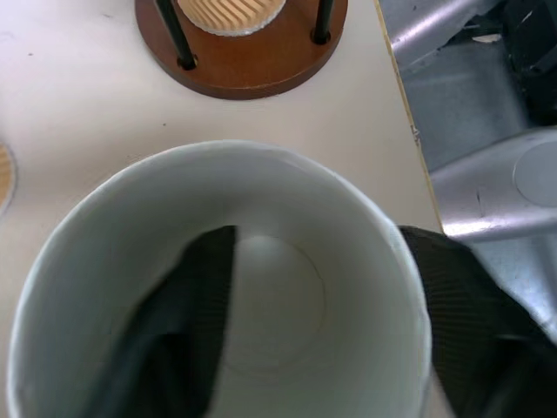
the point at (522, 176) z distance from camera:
11.2 in
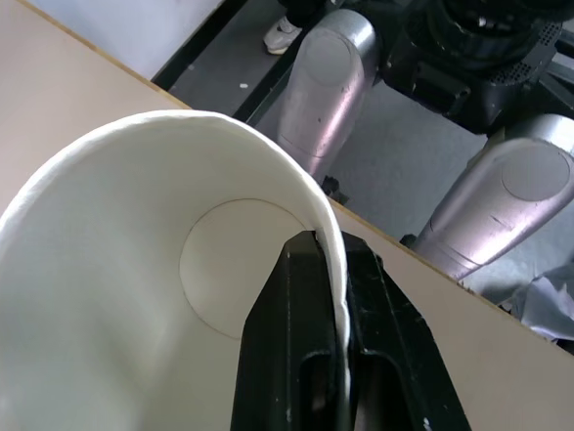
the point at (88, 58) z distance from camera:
11.9 in
